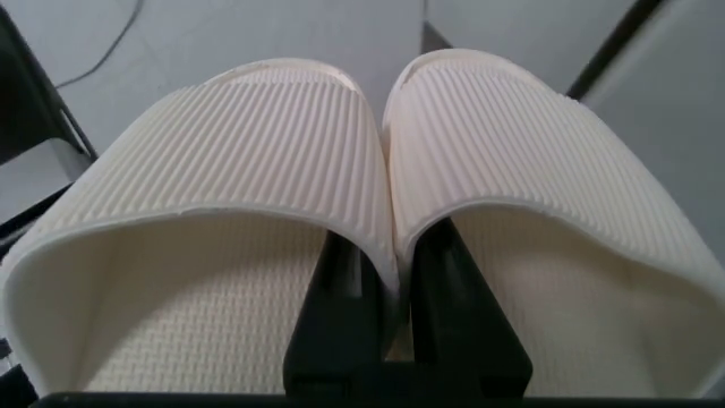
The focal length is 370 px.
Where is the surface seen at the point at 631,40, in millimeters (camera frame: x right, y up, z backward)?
(246, 147, -330)

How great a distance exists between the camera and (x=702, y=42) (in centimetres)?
28.6

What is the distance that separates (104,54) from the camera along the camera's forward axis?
2.740ft

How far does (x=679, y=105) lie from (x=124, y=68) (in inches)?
38.51

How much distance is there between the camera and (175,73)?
783 millimetres

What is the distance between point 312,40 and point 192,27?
0.28 metres

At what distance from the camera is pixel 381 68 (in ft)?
2.37

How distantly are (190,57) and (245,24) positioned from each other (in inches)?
5.37

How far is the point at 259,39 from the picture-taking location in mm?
776

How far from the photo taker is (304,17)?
0.78 m

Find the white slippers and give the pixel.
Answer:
(261, 147)

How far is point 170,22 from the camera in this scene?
825 millimetres

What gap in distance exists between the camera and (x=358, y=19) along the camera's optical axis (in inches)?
30.01

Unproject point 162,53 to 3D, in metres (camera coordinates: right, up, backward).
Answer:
(-0.434, 0.327, -0.805)
